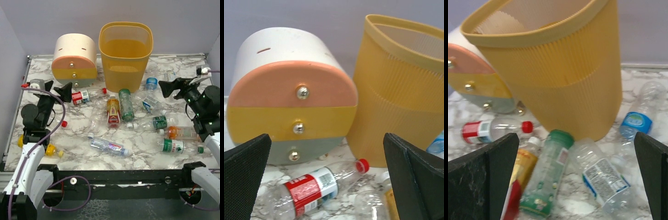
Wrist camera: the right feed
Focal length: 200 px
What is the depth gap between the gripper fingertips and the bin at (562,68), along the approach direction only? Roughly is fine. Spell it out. sixteen centimetres
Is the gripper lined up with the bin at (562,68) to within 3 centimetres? no
